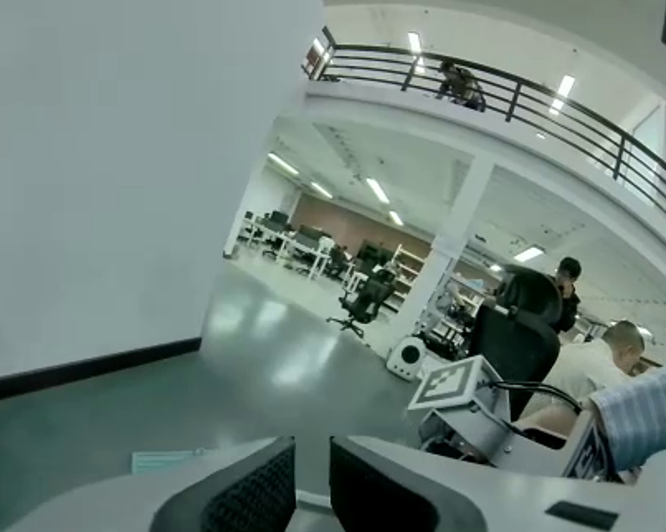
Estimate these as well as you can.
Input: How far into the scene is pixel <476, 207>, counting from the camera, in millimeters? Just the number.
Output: 2390
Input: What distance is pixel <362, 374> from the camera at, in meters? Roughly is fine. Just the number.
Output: 2.13
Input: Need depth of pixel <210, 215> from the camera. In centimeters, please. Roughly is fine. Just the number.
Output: 112
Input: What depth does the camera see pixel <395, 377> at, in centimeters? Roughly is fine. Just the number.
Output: 239
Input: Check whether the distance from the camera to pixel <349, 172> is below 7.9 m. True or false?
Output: True.
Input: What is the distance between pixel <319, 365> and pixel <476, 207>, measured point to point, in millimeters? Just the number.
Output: 2153
